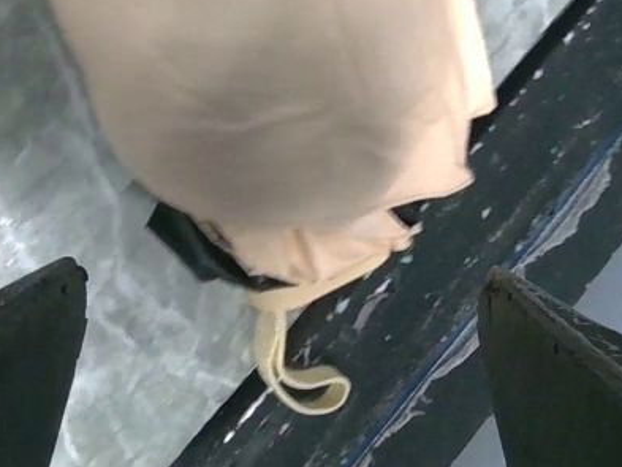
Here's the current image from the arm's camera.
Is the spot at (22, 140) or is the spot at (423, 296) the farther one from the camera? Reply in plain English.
the spot at (423, 296)
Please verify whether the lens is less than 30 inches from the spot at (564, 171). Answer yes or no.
yes
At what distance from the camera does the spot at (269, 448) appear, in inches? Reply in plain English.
Close to 10.5 inches.
